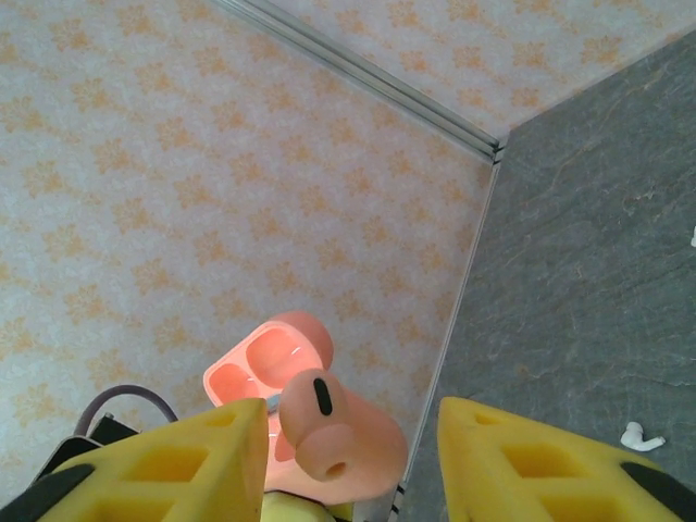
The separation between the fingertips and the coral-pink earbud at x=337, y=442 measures 0.6 cm.
